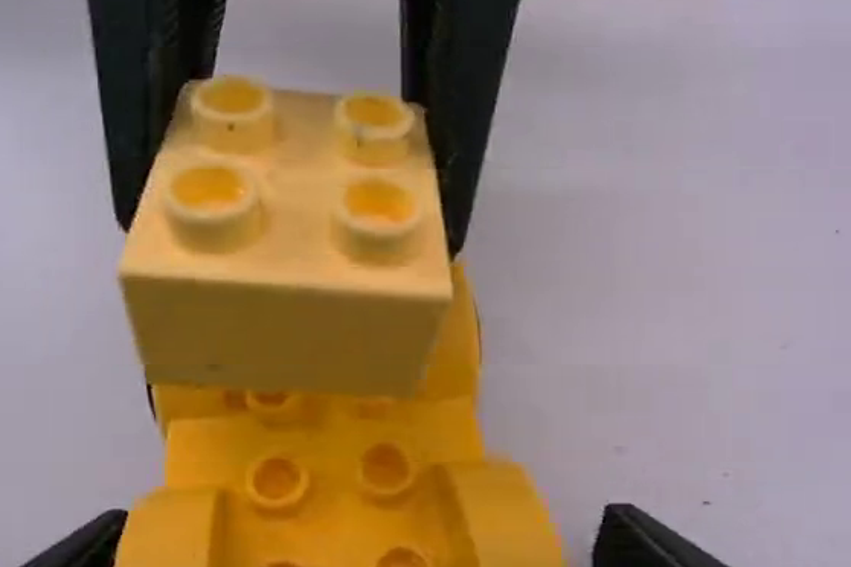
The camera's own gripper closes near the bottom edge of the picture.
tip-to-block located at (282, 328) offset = 0.009 metres to the left, 0.045 metres up, 0.014 metres back
